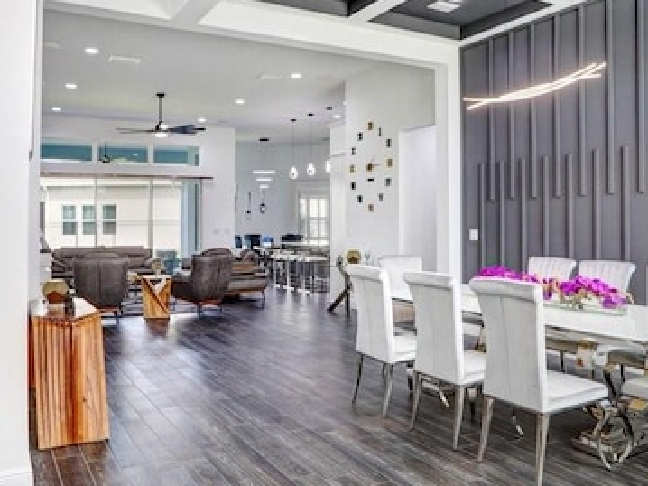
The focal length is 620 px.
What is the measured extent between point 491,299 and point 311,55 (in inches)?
210

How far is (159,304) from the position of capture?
8.26 metres

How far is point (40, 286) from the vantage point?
213 inches

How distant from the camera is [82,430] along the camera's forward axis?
364cm

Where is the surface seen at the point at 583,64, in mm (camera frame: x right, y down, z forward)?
(2353, -1620, 5532)

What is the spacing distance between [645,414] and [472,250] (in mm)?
3169

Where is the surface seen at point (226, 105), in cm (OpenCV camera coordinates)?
(-175, -247, 1116)

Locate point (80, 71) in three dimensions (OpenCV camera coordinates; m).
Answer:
(-3.43, -2.42, 8.76)

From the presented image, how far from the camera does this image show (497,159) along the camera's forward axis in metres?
6.48

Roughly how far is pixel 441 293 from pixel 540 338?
2.17ft

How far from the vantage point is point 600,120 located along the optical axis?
5.39 m

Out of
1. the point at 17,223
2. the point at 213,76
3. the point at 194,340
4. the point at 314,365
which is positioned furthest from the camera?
the point at 213,76

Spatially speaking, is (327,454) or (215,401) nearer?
(327,454)

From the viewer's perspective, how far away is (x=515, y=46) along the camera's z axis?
6231mm

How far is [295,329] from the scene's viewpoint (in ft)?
24.1

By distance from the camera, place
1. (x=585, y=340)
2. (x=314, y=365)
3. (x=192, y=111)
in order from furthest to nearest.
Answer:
(x=192, y=111) → (x=314, y=365) → (x=585, y=340)

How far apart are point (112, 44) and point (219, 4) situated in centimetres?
234

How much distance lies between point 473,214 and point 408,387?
2.70 m

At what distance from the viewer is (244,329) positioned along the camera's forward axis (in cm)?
737

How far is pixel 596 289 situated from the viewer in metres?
3.69

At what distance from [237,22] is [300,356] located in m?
3.17

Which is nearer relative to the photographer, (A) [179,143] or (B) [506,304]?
(B) [506,304]
